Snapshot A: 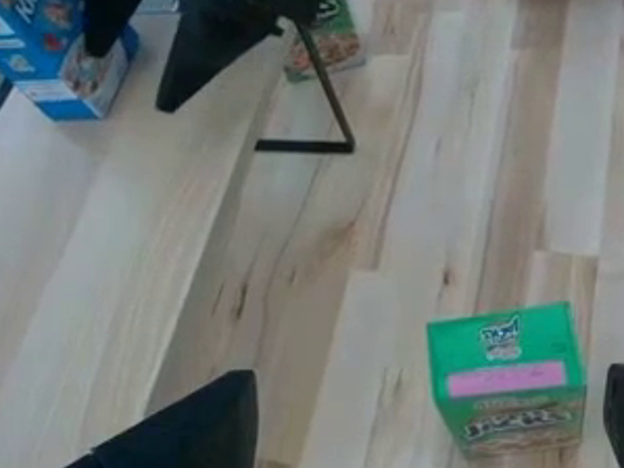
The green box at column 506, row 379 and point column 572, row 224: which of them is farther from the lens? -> point column 572, row 224
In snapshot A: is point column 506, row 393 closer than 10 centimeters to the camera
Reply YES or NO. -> NO
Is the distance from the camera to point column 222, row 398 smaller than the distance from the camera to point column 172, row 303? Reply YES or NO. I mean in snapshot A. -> YES
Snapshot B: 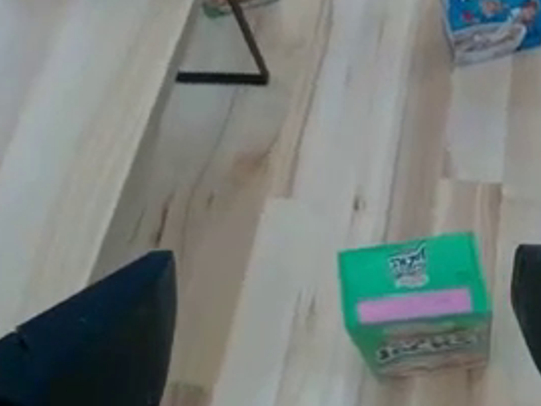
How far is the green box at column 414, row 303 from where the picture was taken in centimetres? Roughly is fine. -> 32
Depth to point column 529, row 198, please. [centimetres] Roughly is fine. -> 46
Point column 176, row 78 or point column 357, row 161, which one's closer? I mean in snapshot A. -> point column 176, row 78
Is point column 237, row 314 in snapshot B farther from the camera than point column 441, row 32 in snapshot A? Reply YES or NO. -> NO
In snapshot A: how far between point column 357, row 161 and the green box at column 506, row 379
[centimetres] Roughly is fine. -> 29
